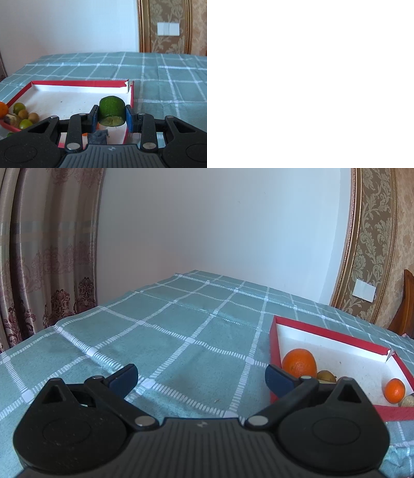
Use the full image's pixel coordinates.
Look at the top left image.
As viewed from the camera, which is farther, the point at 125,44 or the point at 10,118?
the point at 125,44

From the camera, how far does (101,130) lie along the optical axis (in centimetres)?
19.7

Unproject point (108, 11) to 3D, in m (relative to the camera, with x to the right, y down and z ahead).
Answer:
(0.027, -0.487, 0.777)

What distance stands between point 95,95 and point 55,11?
0.77 meters

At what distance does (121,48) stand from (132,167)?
0.91 m

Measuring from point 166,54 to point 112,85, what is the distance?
0.39 meters

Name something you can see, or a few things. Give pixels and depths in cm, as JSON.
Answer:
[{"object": "grey-brown chunk", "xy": [98, 136], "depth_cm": 18.7}, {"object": "red tray", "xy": [131, 98], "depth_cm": 27.1}]

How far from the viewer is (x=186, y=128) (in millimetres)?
69

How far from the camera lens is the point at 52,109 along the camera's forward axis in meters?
0.30

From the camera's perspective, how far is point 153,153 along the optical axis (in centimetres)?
5.1

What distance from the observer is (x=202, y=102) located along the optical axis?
249 millimetres

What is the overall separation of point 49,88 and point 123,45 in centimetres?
66.3

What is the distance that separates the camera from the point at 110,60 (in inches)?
21.85

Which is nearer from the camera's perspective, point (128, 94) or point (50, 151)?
point (50, 151)

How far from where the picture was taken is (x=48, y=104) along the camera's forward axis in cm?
32.0

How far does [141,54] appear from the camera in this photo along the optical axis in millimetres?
593

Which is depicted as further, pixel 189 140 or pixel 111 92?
pixel 111 92

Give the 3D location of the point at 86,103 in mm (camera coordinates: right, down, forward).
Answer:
(-41, 47, 314)
